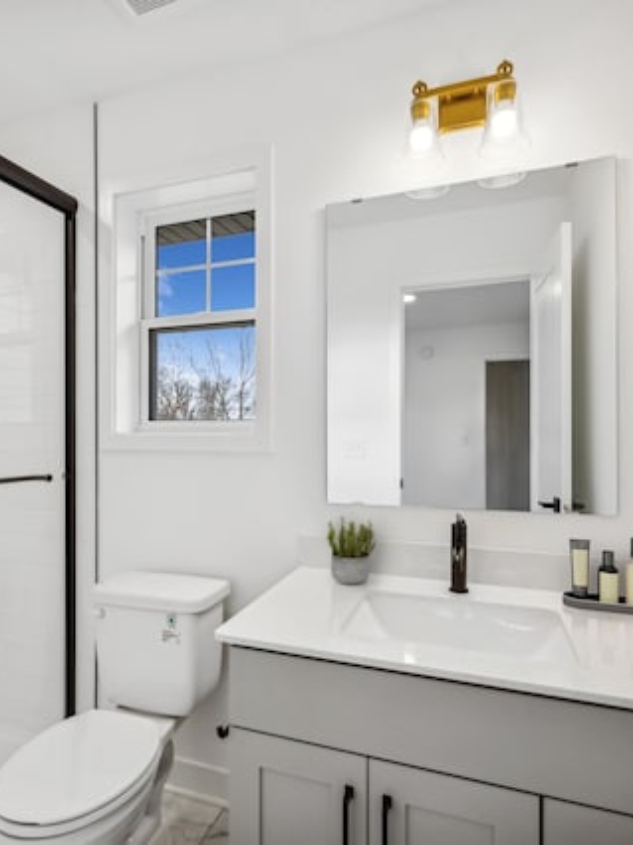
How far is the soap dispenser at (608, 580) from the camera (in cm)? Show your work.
Edge pixels: (608, 549), (608, 604)
Real size ≈ 13.4 cm
Size in the image = 604 − 549 = 55 px
Focal length ≈ 550 px
Distance = focal length × real size ÷ size in the image = 550 × 13.4 ÷ 55 = 134.0 cm
